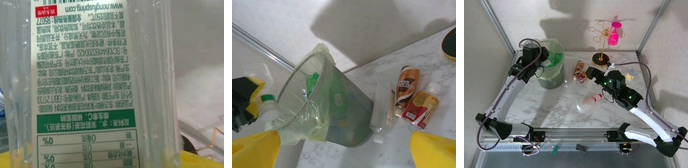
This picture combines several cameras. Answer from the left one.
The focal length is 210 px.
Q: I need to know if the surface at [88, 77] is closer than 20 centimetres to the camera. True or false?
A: True.
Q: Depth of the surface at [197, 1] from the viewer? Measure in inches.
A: 16.0 inches.
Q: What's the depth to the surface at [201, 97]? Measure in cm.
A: 60.0 centimetres.
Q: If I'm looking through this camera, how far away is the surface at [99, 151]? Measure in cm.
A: 7.0 centimetres.
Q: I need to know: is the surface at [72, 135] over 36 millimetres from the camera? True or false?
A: True.
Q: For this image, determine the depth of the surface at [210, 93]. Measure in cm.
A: 58.2 centimetres.
